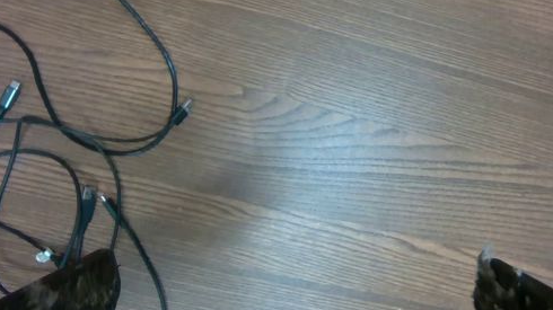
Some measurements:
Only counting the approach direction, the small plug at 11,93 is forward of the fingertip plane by 0.280 m.
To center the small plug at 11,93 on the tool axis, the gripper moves 0.293 m to the left and 0.043 m down.
